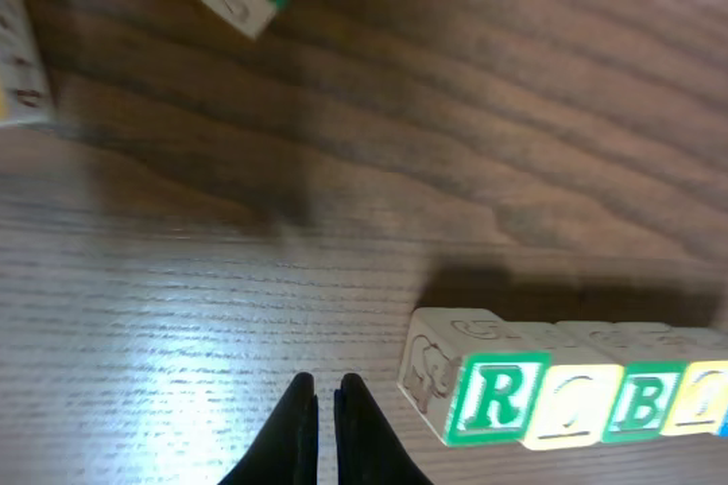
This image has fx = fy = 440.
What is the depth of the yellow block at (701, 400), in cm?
15.8
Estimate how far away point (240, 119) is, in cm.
11.2
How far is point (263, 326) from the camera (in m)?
0.130
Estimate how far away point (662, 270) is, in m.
0.174
